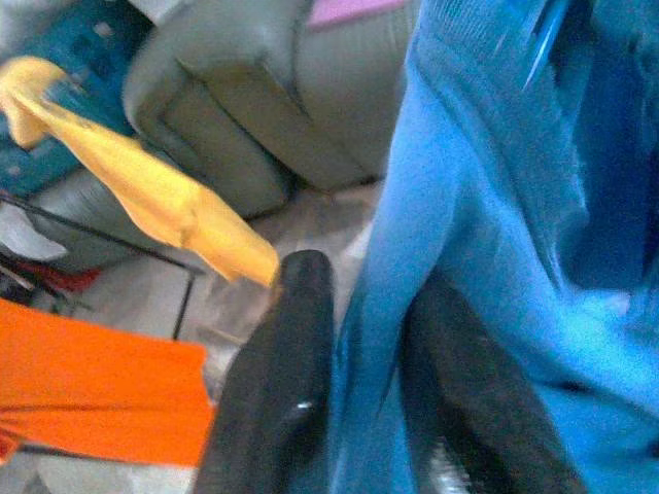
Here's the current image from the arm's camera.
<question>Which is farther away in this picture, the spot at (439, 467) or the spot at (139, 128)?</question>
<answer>spot at (139, 128)</answer>
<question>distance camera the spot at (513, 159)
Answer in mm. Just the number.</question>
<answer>89</answer>
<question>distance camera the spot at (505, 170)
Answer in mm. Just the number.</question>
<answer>89</answer>
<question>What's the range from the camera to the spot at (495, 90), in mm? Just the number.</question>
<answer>83</answer>
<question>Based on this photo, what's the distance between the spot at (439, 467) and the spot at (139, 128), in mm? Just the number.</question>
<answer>1025</answer>
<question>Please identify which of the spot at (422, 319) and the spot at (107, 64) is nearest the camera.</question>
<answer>spot at (422, 319)</answer>
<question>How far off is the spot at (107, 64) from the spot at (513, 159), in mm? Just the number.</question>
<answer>1077</answer>
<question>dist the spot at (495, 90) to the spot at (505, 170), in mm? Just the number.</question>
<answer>17</answer>
